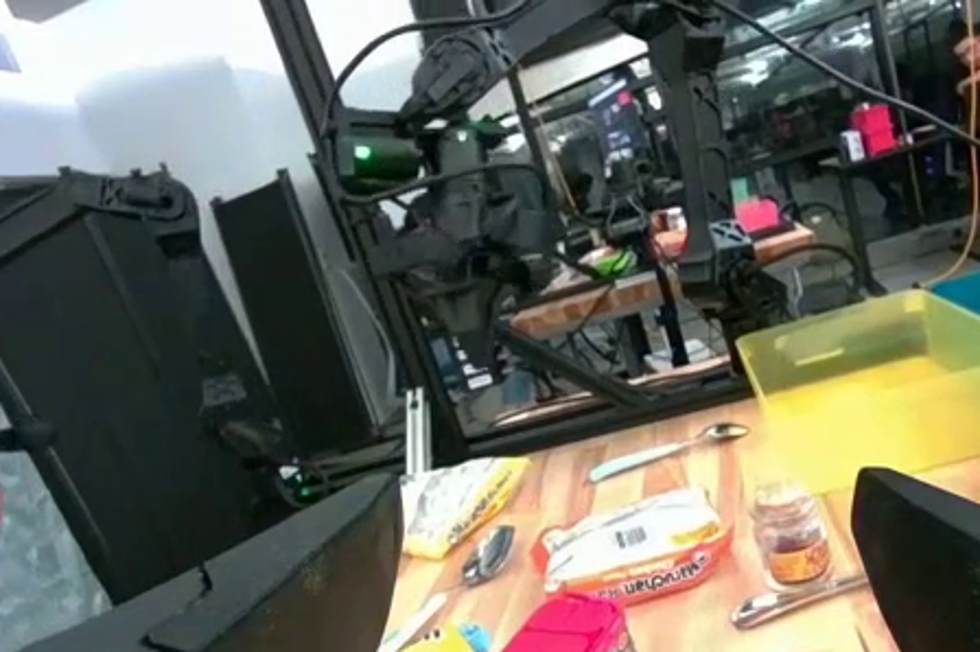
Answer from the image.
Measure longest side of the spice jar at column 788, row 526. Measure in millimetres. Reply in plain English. Roughly 59mm at its longest.
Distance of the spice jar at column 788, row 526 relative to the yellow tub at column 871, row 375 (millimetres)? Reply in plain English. My estimate is 345mm.
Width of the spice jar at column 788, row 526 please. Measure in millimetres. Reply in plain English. Close to 39mm.
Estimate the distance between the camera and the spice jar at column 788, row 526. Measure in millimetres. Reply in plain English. Estimated at 408mm.
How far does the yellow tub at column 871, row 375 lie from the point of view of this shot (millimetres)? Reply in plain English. Around 696mm.
